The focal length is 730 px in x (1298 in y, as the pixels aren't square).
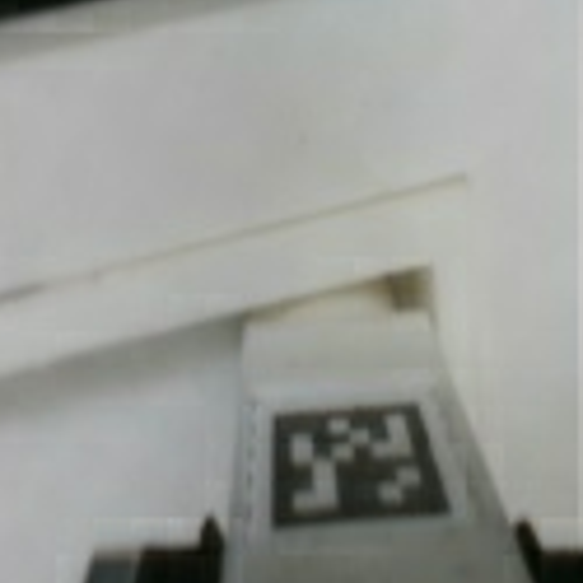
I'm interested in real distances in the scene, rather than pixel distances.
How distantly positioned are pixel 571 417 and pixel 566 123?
0.095 ft

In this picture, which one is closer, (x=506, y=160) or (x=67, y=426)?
(x=506, y=160)

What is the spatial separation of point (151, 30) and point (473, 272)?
0.183 feet

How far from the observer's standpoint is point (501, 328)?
12.2cm

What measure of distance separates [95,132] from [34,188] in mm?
11

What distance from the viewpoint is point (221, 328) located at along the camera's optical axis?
0.149 meters

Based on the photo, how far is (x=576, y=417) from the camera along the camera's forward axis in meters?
0.124

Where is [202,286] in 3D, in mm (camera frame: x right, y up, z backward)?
(-14, 0, -120)

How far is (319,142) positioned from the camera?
115mm

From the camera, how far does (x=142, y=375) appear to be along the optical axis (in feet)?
0.495

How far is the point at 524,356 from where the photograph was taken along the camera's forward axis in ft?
0.402

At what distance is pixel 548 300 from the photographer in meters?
0.121

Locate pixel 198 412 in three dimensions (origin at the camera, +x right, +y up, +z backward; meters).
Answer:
(-0.019, -0.014, -0.152)

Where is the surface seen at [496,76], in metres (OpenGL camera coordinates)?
(0.032, 0.019, -0.114)

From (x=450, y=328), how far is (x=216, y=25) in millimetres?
47

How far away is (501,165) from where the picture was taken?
0.381ft

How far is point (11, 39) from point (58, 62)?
17mm

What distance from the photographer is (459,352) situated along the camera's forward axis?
0.401 feet

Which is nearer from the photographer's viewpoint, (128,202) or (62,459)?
(128,202)

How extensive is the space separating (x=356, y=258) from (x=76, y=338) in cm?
4.6

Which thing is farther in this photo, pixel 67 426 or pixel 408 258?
pixel 67 426
